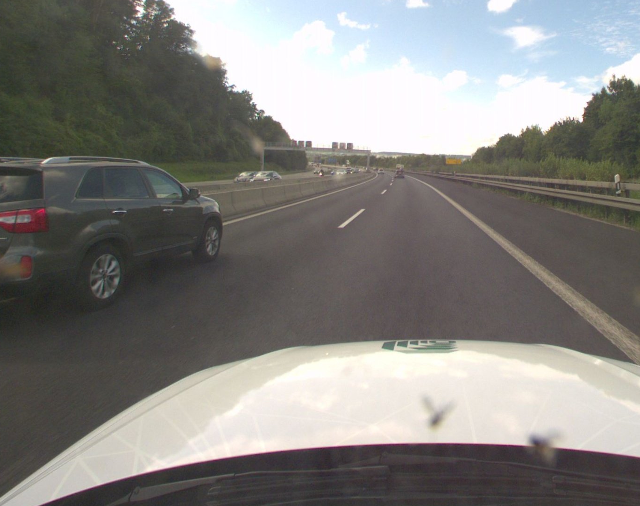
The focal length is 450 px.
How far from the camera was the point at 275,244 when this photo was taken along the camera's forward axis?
9.97 metres

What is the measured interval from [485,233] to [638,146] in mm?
49127

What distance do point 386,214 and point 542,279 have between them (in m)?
10.0

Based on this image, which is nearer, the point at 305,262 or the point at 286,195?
the point at 305,262

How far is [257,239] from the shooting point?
428 inches

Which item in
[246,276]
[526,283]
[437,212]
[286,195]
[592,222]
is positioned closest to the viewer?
[526,283]

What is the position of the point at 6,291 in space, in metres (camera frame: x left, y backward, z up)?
(2.58, -4.62, -0.26)

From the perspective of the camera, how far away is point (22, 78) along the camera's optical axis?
65277 mm

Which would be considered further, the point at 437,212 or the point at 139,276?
the point at 437,212

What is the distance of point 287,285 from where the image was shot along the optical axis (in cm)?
652

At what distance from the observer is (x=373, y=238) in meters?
10.3

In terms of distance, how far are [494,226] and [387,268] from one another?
5647mm

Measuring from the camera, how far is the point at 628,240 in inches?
335

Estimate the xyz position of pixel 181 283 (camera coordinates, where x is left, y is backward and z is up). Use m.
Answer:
(1.83, -7.04, -0.36)

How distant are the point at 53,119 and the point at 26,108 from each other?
11.4m

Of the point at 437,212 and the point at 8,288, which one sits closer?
the point at 8,288

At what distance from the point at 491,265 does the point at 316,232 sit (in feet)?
18.3

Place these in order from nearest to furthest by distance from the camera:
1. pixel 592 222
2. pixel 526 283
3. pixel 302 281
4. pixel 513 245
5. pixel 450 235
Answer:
pixel 526 283 < pixel 302 281 < pixel 513 245 < pixel 450 235 < pixel 592 222

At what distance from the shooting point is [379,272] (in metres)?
6.86

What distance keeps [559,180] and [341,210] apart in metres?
9.21

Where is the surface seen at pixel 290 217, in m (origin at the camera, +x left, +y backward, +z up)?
(0.85, -15.70, 1.19)

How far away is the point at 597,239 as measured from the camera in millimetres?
8714

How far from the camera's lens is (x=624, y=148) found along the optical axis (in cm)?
4701
